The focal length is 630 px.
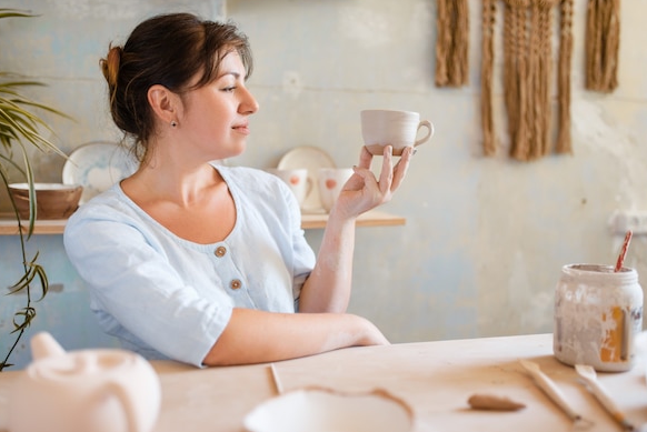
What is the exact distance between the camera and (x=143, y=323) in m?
1.08

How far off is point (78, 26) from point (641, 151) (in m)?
2.34

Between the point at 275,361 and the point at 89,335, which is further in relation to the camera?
the point at 89,335

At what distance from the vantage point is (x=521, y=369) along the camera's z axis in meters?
1.05

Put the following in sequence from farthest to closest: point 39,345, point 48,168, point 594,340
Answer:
1. point 48,168
2. point 594,340
3. point 39,345

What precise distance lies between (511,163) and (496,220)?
24 cm

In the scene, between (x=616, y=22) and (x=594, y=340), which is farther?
(x=616, y=22)

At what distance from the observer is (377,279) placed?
2518mm

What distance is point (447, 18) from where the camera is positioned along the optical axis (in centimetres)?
244

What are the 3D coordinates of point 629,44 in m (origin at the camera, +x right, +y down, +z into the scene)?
(1.30, -0.73, 2.68)

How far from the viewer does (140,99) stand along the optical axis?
1469 mm

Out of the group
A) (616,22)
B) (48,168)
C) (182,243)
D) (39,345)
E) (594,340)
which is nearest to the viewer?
(39,345)

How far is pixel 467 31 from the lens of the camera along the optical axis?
8.05 feet

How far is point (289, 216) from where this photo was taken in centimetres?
157

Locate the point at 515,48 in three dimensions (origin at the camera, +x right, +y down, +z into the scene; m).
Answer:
(0.77, -0.67, 2.52)

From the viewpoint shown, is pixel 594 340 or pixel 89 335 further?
pixel 89 335

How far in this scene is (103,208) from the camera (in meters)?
1.29

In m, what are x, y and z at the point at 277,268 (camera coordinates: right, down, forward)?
(-0.11, 0.12, 1.46)

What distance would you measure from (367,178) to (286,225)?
0.89 feet

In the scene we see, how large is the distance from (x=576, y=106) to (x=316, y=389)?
2226 millimetres

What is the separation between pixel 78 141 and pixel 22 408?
5.34ft

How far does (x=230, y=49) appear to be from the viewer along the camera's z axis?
1.43 metres

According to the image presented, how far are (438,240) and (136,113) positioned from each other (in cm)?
146
